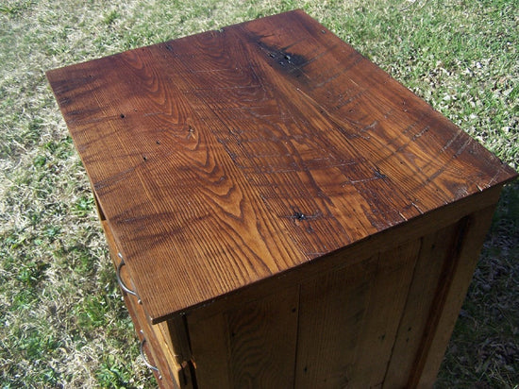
Q: How much extra depth does the metal drawer pull at [121, 279] have over the point at [457, 194]? Roughly is fine. Tell me briefly.
A: 0.3 metres behind.
Q: Check whether the distance from the camera to the point at [395, 170] exceeds 2 metres. Answer yes or no.
A: no
Q: Camera distance of the point at [450, 139]? Roughly is fine. Tell me briefly.
A: 1.3 metres or so.
Q: How far is the point at [121, 184] from where the picture was taken? Roughly is fine. Tell me briefly.
A: Estimated at 1.2 metres.
